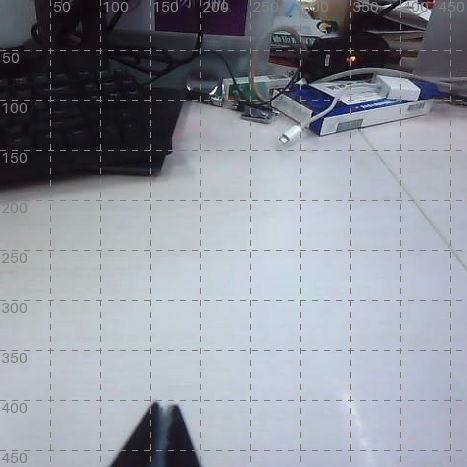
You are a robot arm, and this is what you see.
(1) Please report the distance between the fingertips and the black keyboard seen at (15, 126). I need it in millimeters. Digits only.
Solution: 349
